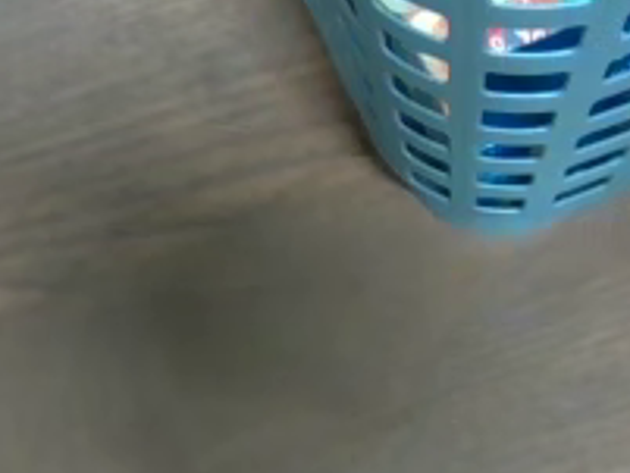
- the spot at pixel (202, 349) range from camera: 16 inches
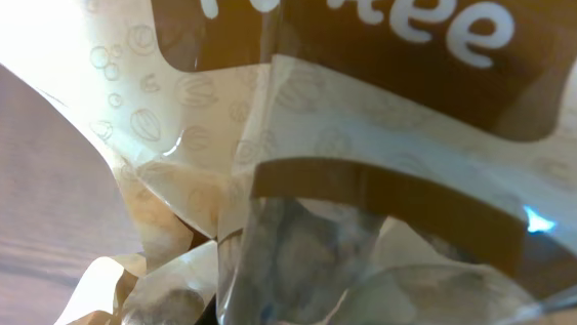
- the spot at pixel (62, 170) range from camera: 11 inches
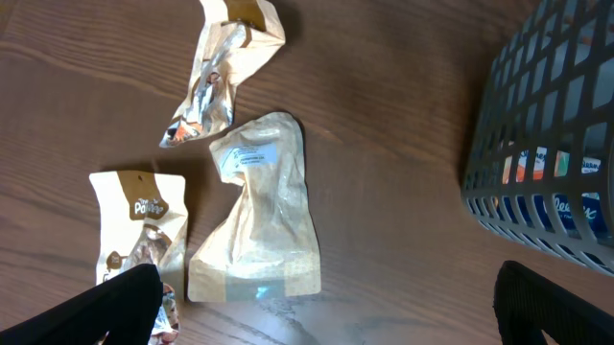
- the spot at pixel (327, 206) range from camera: 15 inches
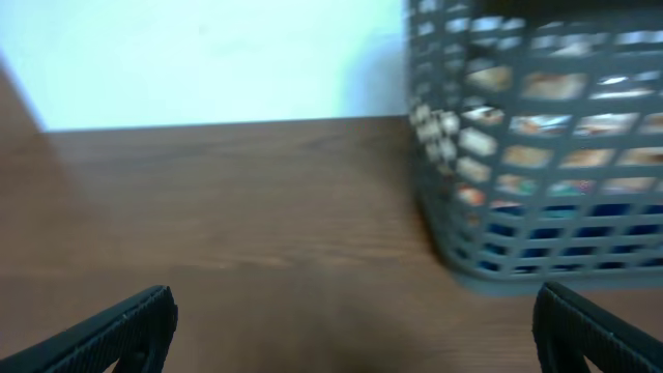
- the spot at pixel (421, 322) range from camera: 12 inches
